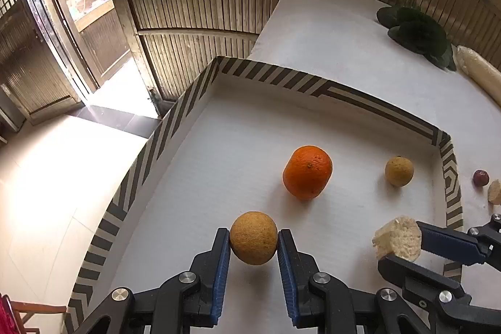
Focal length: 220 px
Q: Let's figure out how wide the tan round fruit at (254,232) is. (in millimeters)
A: 24 mm
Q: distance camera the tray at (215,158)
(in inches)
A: 6.4 in
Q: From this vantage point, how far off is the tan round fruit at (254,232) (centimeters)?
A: 10.7 cm
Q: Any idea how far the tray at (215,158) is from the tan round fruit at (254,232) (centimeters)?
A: 7.6 cm
